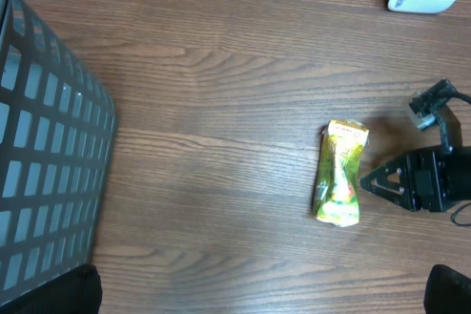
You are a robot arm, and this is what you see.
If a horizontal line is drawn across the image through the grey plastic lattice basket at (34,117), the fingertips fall below it.
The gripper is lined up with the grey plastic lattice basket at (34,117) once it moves 16.7 centimetres to the left and 0.8 centimetres up.
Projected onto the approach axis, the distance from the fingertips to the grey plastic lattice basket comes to 15.3 centimetres.
